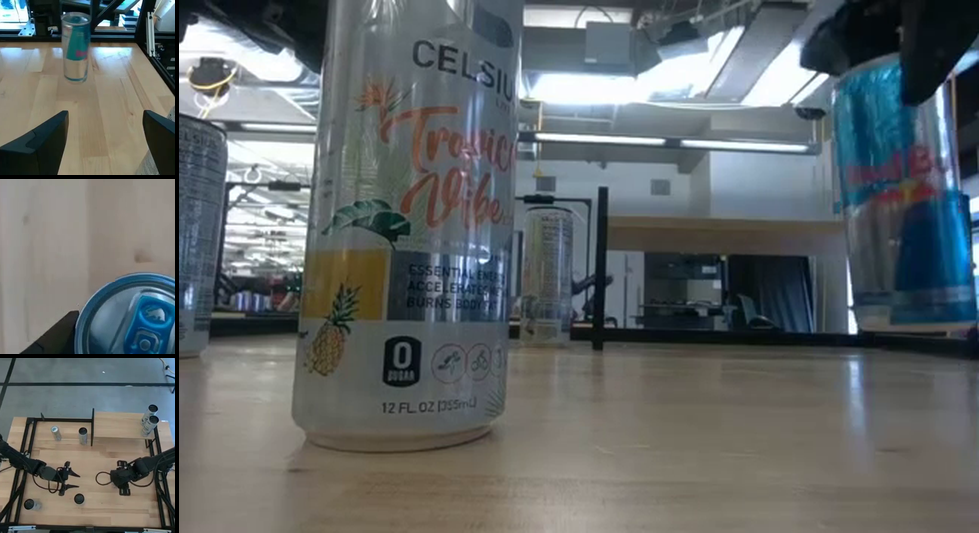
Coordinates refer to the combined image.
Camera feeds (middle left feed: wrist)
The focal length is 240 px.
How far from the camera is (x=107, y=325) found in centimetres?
9.3

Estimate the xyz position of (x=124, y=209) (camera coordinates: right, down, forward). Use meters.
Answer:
(0.038, -0.058, 0.249)

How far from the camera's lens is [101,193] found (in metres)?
0.25

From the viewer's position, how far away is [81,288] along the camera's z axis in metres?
0.26

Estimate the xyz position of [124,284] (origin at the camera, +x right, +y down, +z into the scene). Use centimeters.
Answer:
(1.5, 0.7, 9.6)

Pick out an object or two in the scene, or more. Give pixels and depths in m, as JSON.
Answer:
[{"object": "blue can", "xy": [146, 337], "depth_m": 0.091}]

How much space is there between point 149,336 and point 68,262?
0.582ft

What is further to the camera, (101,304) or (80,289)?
(80,289)

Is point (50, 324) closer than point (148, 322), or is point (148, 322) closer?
point (148, 322)

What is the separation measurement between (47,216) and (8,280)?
0.08m

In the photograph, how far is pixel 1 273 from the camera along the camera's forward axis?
0.892ft

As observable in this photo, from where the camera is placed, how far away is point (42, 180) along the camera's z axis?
26.2cm

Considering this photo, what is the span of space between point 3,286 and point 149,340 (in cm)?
21.4

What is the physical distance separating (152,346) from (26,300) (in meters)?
0.20

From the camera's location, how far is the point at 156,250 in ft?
0.80

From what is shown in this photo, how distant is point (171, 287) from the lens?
92 mm

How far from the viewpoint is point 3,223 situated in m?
0.27
